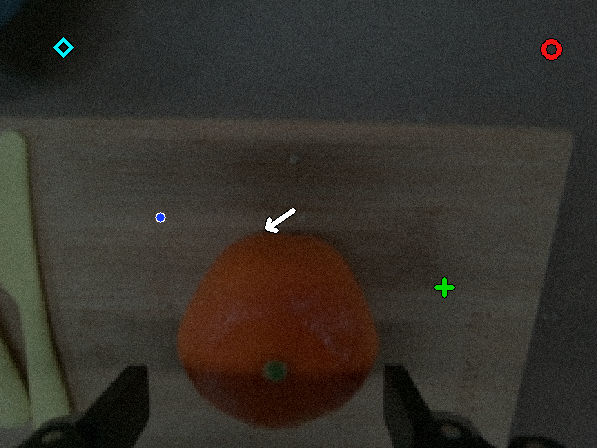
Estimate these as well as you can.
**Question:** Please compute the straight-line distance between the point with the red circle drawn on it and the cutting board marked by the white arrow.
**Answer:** It's about 0.141 metres.

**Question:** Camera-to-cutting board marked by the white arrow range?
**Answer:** It's about 0.178 metres away.

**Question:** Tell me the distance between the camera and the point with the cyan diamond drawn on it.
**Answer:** Roughly 0.169 metres.

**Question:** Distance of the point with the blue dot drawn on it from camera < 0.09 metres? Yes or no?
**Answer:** No

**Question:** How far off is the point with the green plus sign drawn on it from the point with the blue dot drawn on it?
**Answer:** Just about 0.133 metres.

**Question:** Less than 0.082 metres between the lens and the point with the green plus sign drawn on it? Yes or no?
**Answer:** No

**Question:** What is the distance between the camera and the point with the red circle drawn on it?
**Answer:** 0.166 metres, roughly.

